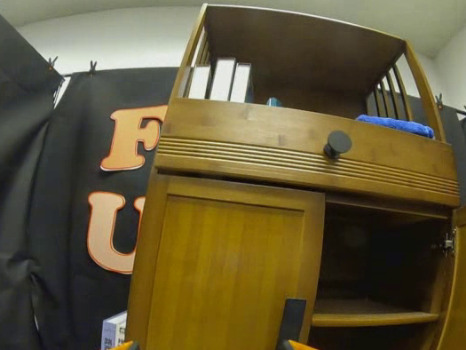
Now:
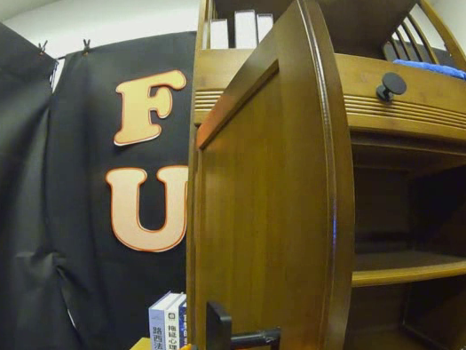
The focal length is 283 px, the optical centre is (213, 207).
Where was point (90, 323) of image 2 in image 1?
[53, 330]
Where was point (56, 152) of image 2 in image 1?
[47, 166]
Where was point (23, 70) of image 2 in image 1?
[31, 82]
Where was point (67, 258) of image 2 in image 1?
[41, 266]
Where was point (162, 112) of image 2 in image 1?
[149, 144]
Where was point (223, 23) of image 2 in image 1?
[206, 69]
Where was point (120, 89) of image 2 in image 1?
[114, 115]
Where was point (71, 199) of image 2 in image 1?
[54, 212]
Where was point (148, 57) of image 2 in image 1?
[146, 88]
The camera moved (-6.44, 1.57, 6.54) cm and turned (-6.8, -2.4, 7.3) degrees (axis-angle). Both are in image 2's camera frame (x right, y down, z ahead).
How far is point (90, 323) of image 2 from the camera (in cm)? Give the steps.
Same point in image 1: (53, 330)
Lens distortion: too large to triangulate
Depth ~ 99.2 cm
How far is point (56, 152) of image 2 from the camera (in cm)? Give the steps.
Same point in image 1: (47, 166)
Lens distortion: too large to triangulate
Depth ~ 100.3 cm
